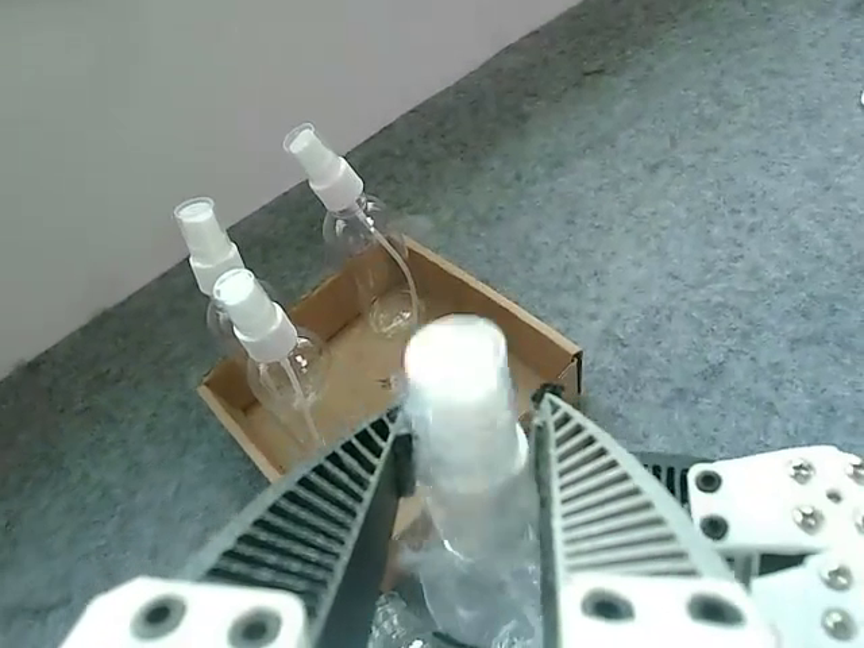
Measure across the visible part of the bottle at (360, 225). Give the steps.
True size ≈ 4.0 cm
Endpoints: (327, 243), (389, 210)
Size in the image = sqrt((389 - 327)^2 + (243 - 210)^2) = 70 px
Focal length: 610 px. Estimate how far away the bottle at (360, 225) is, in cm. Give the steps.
Depth = focal length * true size / size in the image = 610 * 4.0 / 70 = 34.9 cm
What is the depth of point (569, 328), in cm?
36.1
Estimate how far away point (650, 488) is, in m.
0.099
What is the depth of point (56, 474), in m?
0.374
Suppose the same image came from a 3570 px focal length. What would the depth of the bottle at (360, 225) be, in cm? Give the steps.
Depth = focal length * true size / size in the image = 3570 * 4.0 / 70 = 204.0 cm
